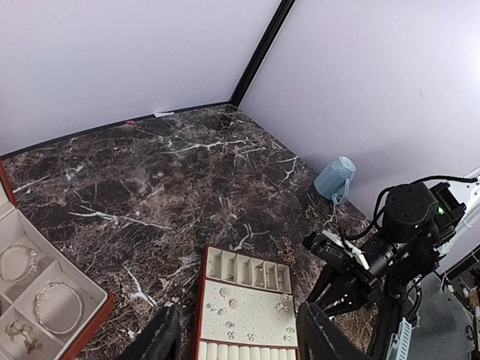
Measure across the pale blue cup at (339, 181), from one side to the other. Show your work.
Physical size ≈ 9.2 cm
Opposite edges: (324, 167), (349, 190)
Size in the image = √((349 − 324)² + (190 − 167)²) = 34 px
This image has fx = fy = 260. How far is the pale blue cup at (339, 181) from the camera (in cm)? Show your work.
Depth = focal length × physical size / size in the image = 260 × 9.2 / 34 = 70.4 cm
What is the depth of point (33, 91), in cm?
34.1
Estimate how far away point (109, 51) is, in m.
0.418
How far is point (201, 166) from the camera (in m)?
0.557
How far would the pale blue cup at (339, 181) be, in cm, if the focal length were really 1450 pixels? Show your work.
Depth = focal length × physical size / size in the image = 1450 × 9.2 / 34 = 392.4 cm
